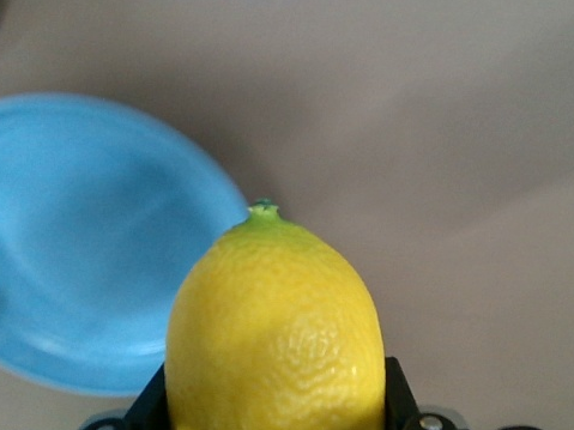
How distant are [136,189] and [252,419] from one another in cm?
17.3

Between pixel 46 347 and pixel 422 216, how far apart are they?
24.6cm

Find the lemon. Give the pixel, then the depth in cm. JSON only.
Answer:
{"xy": [277, 353], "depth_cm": 11.0}

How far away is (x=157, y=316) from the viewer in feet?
0.97

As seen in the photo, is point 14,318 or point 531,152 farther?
point 14,318

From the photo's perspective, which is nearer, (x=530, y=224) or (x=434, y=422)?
(x=434, y=422)

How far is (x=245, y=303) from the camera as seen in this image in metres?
0.12

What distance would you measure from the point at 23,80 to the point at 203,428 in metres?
0.21

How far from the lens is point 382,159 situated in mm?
247

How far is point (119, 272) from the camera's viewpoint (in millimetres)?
285

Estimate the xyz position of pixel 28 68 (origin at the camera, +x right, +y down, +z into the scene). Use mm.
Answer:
(-132, -75, 241)

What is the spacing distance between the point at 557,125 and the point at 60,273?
0.971ft

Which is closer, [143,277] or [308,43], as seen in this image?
[308,43]

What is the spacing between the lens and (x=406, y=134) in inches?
9.42

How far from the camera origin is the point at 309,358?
11.1 cm

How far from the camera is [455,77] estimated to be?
223 millimetres

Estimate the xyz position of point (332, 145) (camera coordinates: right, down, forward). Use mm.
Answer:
(24, -37, 244)

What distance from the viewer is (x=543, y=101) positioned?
0.23 meters
